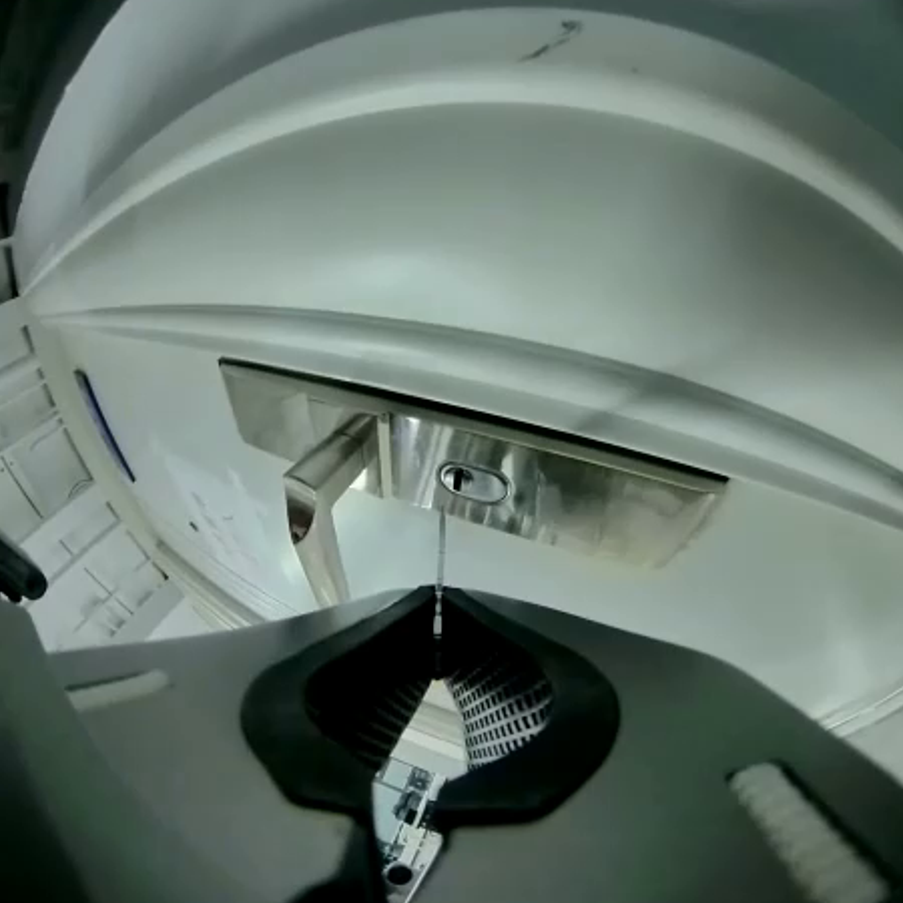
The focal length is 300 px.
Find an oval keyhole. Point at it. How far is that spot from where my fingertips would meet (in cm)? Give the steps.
Where the fingertips would meet: pixel (421, 587), depth ≈ 10.7 cm
Oval keyhole: pixel (484, 484), depth ≈ 15.6 cm
Ahead = object depth − fingertip depth = 15.6 − 10.7 = 4.9 cm
Right of the fingertips ≈ 3.0 cm
Down from the fingertips ≈ -3.3 cm
Straight-line distance = √(ahead² + right² + down²) = √(4.9² + 3.0² + (-3.3)²) = 6.6 cm
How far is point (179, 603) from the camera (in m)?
1.321
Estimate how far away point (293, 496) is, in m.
0.139
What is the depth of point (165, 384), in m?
0.254
